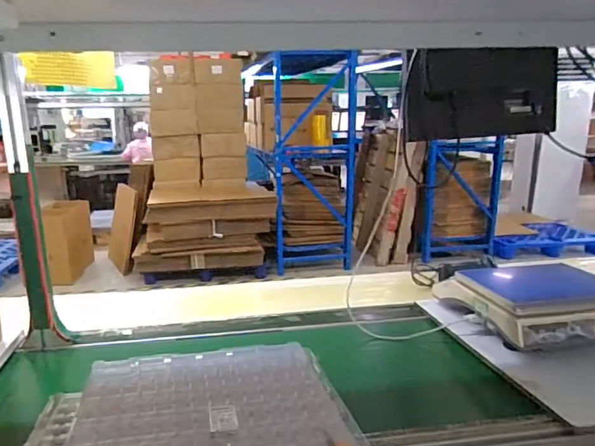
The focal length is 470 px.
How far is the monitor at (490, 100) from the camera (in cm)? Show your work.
Edges: (404, 96), (557, 95)
Real size ≈ 35.1 cm
Size in pixels = √((557 - 404)² + (96 - 95)²) = 153 px
Distance from the camera = focal length × real size / size in pixels = 470 × 35.1 / 153 = 107.8 cm
